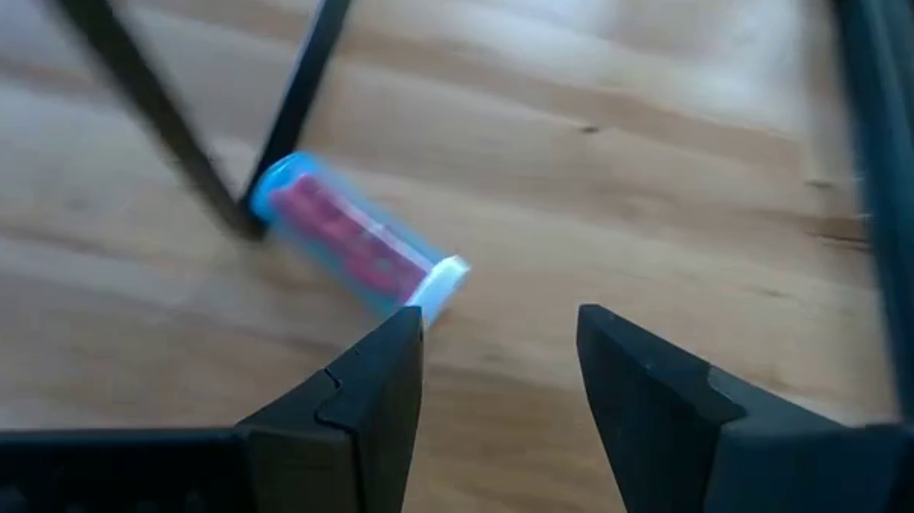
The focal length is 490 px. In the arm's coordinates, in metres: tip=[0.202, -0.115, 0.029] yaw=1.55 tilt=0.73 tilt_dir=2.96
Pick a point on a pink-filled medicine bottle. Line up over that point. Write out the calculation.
Pink-filled medicine bottle: pixel (354, 251)
Going straight down, the gripper lands at: (475, 352)
Offset right in the picture: about -0.037 m
Offset up in the picture: about 0.025 m
Picture right, in the arm's axes = (cos(yaw), sin(yaw)) = (cos(1.55), sin(1.55)) = (0.021, 1.000)
Picture up, in the arm's axes = (-sin(yaw), cos(yaw)) = (-1.000, 0.021)
Move = offset right * picture right + offset up * picture up = -0.037 * (0.021, 1.000) + 0.025 * (-1.000, 0.021) = (-0.026, -0.036) m
Goal = tip + move = (0.202, -0.115) + (-0.026, -0.036) = (0.176, -0.151) m
Distance to move = sqrt((-0.026)^2 + (-0.036)^2) = 0.044 m
Already lined up (within 0.02 m)? 0.044 >= 0.02, so no
